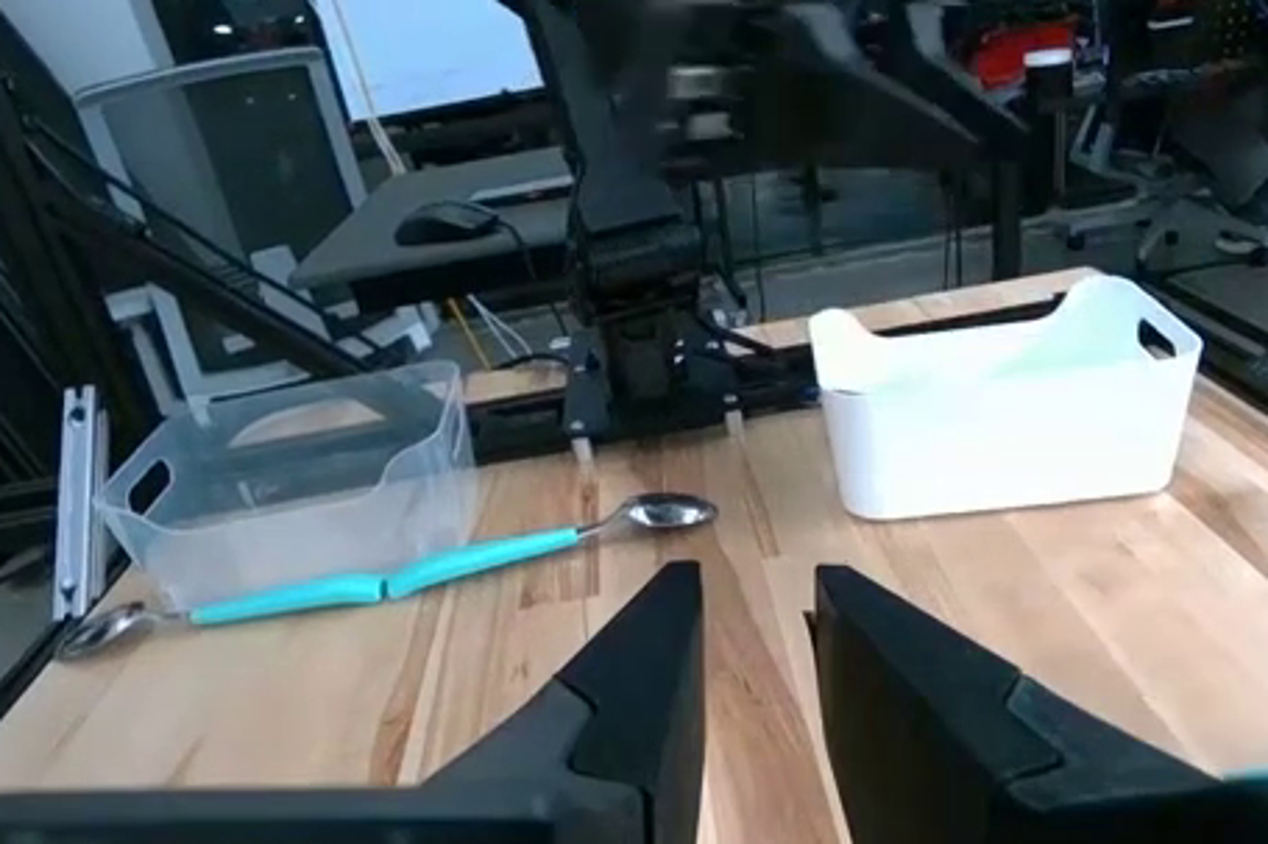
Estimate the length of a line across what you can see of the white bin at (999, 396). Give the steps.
True size ≈ 18.5 cm
Opposite edges: (826, 422), (1196, 370)
Apparent size = √((1196 - 826)² + (422 - 370)²) = 374 px
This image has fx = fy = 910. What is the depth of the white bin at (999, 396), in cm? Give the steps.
Depth = focal length × true size / apparent size = 910 × 18.5 / 374 = 45.0 cm
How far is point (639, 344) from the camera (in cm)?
62.2
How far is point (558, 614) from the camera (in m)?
0.472
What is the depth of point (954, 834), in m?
0.065
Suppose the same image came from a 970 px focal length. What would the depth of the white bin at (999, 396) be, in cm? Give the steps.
Depth = focal length × true size / apparent size = 970 × 18.5 / 374 = 48.0 cm
